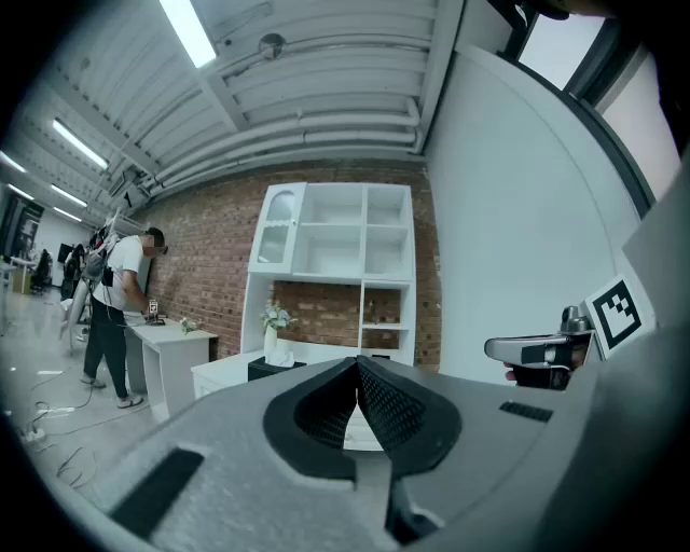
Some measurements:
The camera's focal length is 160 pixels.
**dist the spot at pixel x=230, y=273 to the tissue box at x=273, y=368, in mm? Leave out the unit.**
1107

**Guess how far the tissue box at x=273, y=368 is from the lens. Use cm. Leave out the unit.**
50.8

